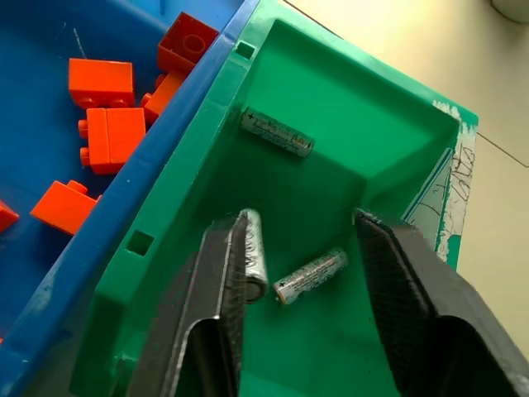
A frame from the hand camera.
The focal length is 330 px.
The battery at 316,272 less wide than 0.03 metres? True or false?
true
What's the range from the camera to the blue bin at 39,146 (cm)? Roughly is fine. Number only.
16
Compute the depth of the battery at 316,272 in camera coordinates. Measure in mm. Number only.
183
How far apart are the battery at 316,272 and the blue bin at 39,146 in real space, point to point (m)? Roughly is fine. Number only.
0.16
